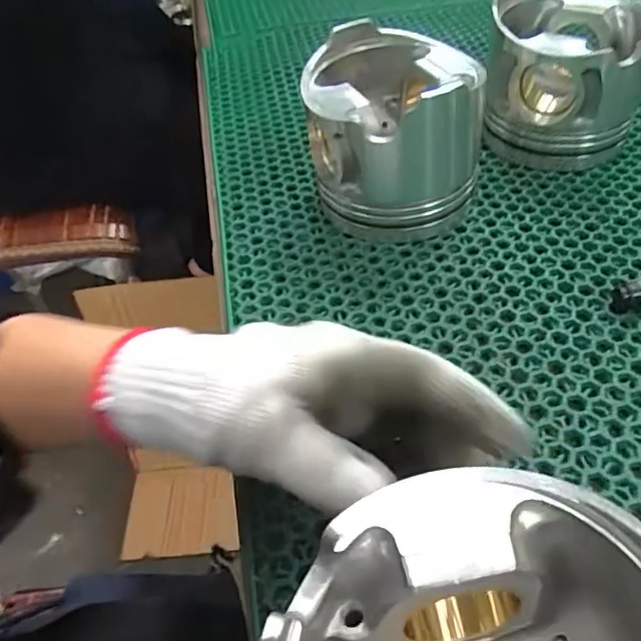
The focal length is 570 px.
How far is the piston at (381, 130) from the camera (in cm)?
36.7
